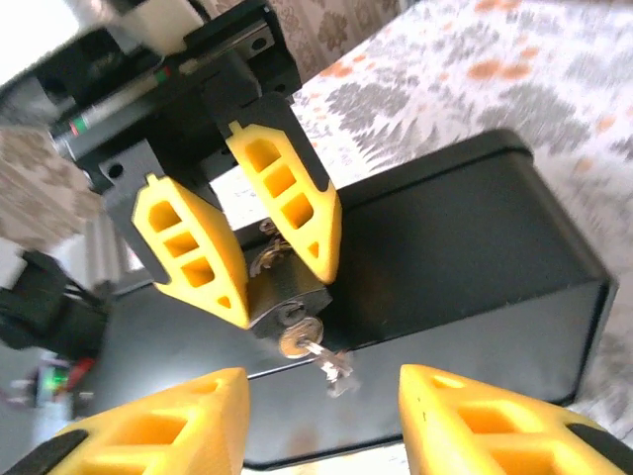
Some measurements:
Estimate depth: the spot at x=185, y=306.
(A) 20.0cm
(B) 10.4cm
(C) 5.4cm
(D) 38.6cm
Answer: A
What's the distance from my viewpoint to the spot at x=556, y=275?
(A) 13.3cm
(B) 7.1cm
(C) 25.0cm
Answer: A
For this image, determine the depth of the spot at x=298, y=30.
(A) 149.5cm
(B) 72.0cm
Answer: B
